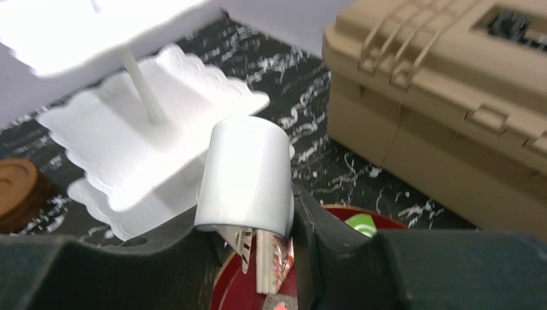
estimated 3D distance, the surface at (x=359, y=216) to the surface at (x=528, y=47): 0.231 m
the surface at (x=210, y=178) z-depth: 0.106 m
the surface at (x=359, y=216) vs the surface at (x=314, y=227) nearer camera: the surface at (x=314, y=227)
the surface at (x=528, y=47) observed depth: 0.247 m
